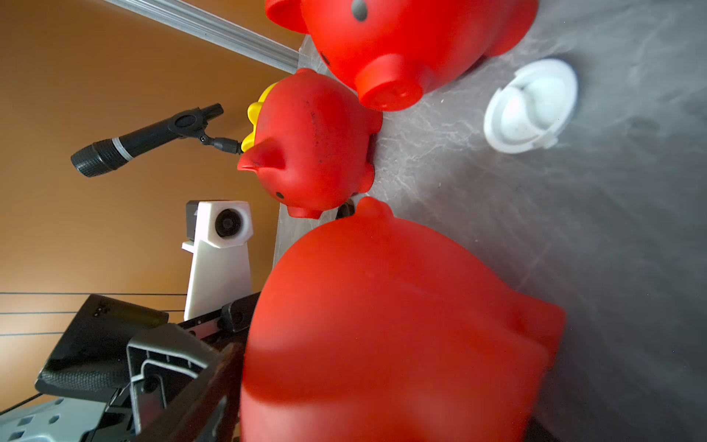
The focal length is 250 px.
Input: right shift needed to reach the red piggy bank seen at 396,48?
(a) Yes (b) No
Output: (a)
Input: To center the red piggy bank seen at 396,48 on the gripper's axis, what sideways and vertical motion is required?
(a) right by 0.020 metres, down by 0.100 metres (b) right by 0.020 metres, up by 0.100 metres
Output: (b)
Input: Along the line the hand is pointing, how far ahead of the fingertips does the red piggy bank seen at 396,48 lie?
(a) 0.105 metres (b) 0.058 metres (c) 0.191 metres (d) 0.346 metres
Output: (b)
